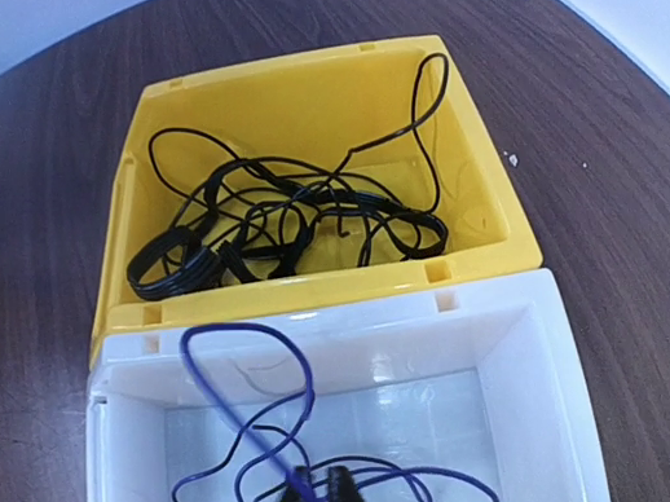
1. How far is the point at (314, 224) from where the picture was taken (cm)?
21.5 cm.
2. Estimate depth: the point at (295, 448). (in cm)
17.6 cm.
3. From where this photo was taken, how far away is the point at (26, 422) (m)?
0.187 m.
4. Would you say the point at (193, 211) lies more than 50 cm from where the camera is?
No.
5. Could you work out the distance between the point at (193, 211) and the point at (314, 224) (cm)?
7.0 cm.
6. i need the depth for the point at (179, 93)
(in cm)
18.3 cm.
